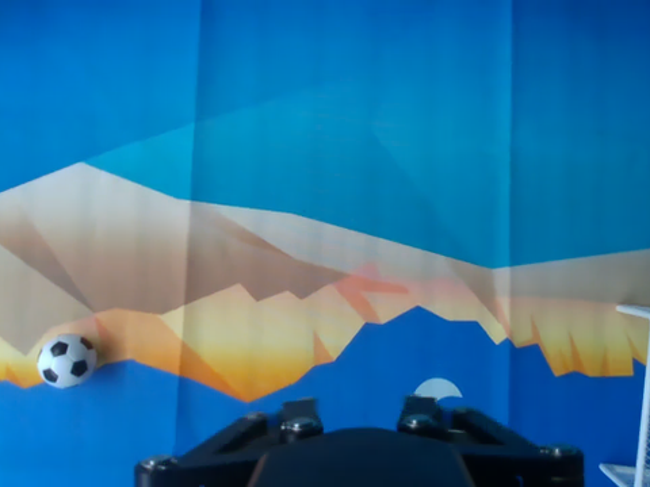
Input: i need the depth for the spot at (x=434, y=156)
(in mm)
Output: 433
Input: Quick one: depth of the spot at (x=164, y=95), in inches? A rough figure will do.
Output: 18
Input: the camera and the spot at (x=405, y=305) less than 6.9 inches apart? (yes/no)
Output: No
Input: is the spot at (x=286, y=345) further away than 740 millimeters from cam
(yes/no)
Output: No
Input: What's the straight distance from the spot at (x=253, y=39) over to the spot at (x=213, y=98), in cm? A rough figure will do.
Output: 5
